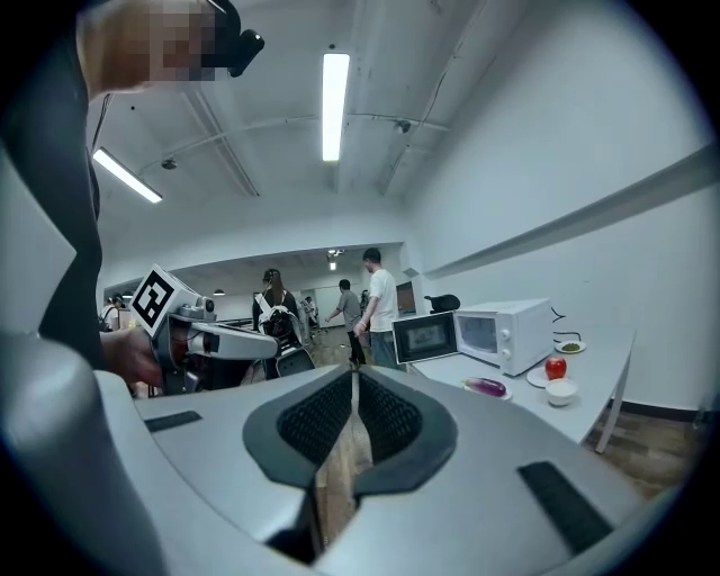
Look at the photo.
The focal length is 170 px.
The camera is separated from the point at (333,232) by 3.06 m.
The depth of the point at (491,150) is 1.20 m.
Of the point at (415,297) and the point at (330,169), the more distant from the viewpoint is the point at (415,297).
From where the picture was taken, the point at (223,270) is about 4.19 m away.
